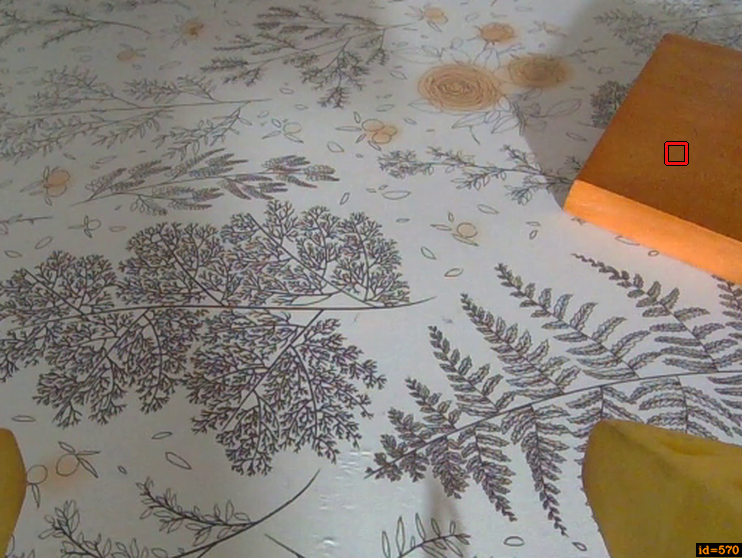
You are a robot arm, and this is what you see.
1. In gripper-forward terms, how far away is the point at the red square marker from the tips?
13.6 centimetres
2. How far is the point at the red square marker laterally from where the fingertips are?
14.4 centimetres right
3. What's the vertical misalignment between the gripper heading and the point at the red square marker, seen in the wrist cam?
1.1 centimetres up
